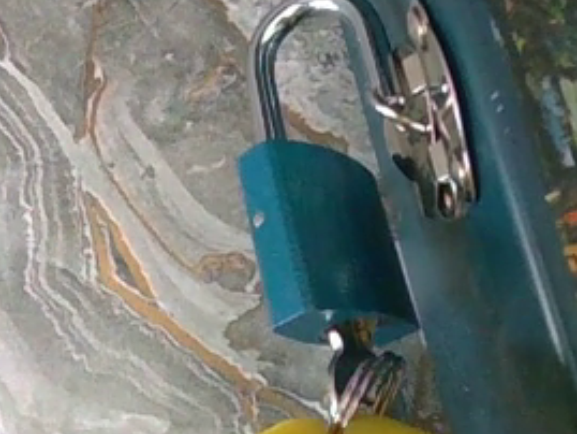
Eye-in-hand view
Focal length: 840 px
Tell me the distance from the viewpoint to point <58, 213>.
That's 0.149 metres.
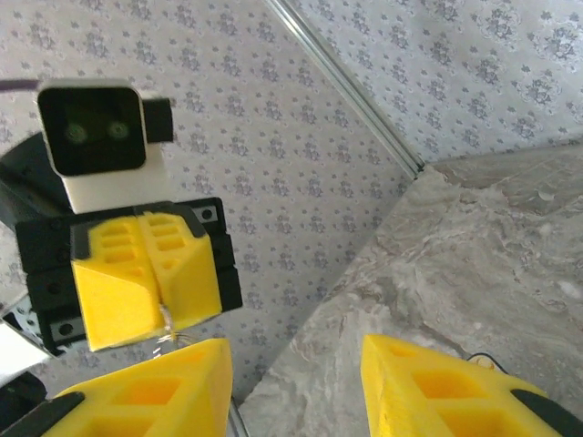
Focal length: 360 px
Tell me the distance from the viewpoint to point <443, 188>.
That's 0.757 metres.
